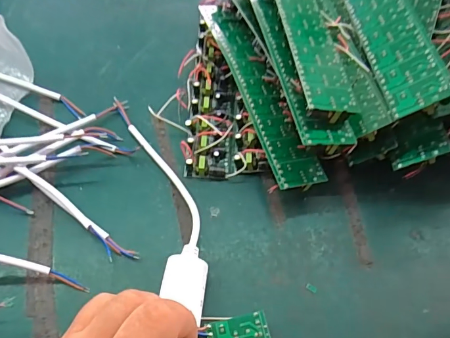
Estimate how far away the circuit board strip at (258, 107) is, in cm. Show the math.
Edges: (213, 4), (304, 186)
Physical size ~ 16.7 cm
Size in the image = sqrt((304 - 213)**2 + (186 - 4)**2) = 203 px
Focal length ~ 380 px
Depth = focal length * physical size / size in the image = 380 * 16.7 / 203 = 31.3 cm
